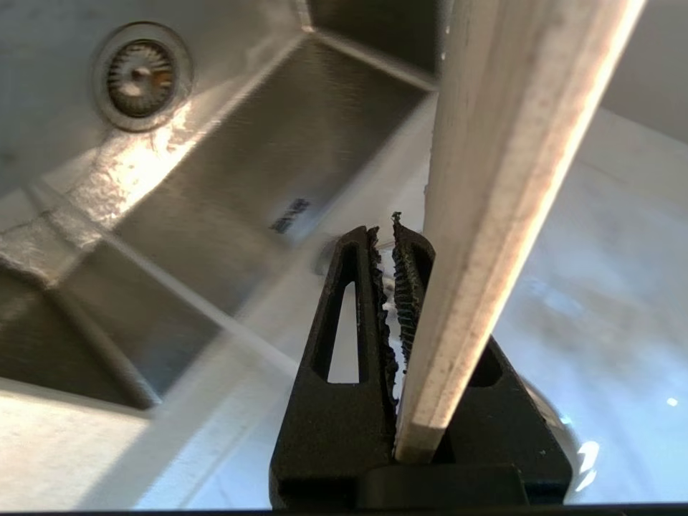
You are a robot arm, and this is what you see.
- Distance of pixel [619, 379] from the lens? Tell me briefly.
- The depth is 51.6 cm.
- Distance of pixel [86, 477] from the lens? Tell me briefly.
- The depth is 40.6 cm.
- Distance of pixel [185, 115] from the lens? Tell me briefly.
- The depth is 55.8 cm.
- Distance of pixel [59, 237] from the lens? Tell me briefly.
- The depth is 50.9 cm.
